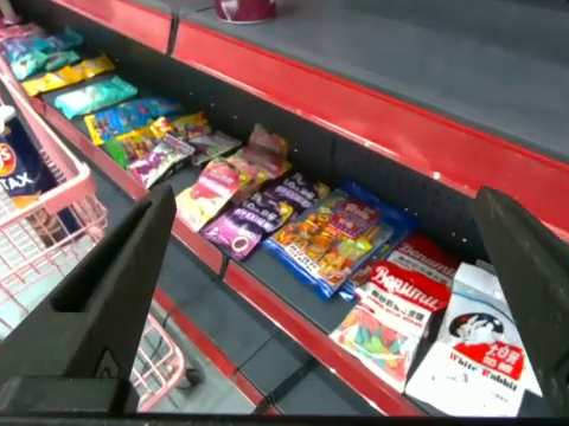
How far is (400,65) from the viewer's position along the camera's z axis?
33.6 cm

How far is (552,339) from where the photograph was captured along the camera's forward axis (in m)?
0.086

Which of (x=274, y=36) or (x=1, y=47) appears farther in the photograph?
(x=1, y=47)

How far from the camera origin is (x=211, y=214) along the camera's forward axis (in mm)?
775

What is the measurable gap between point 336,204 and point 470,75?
1.442 feet

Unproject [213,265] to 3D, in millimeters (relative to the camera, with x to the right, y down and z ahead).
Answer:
(-129, 99, 735)

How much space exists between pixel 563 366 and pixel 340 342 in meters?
0.528

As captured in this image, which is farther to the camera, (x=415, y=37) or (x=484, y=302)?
(x=484, y=302)

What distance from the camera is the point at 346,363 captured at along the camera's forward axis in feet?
1.884

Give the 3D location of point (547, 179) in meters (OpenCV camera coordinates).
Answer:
(0.161, -0.021, 0.235)

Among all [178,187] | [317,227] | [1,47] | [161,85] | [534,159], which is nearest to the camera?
[534,159]

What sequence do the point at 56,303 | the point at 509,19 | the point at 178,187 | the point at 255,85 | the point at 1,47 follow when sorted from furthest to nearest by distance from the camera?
1. the point at 1,47
2. the point at 178,187
3. the point at 509,19
4. the point at 255,85
5. the point at 56,303

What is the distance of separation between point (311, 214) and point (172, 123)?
51.3cm

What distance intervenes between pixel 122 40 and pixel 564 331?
1359mm

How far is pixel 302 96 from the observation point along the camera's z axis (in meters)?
0.336

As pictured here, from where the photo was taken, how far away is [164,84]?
115.5cm

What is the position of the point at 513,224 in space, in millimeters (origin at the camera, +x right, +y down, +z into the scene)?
(63, 3, 106)

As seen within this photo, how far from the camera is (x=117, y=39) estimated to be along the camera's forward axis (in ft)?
3.984

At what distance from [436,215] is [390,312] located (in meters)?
0.217

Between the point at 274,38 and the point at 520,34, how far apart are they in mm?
255

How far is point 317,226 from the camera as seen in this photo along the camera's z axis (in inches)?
28.01

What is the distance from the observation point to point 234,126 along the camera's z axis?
3.323 feet

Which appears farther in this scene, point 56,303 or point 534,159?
point 534,159
